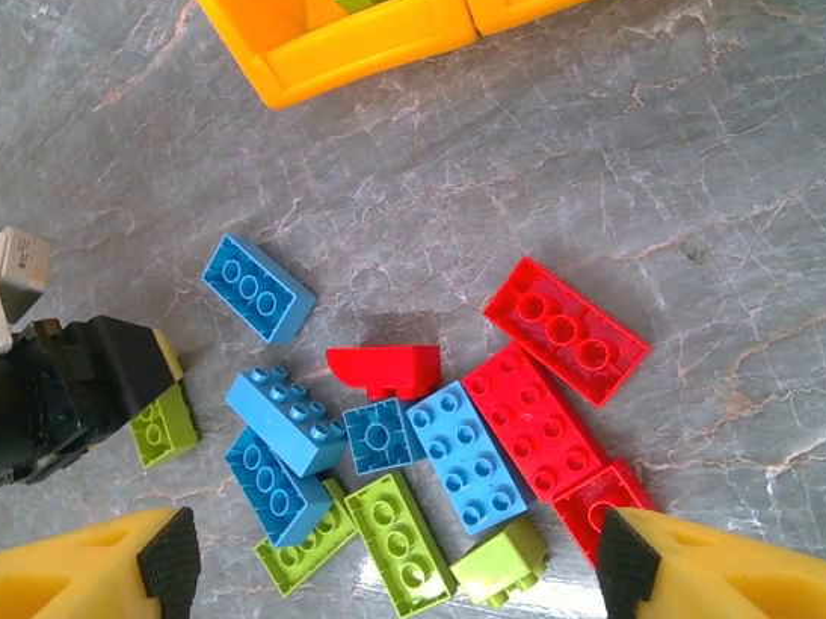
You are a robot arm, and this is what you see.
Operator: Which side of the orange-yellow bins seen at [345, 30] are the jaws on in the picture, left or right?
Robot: right
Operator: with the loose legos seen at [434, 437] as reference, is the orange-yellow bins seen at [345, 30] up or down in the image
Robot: up
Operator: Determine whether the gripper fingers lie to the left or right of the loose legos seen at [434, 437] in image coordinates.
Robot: left
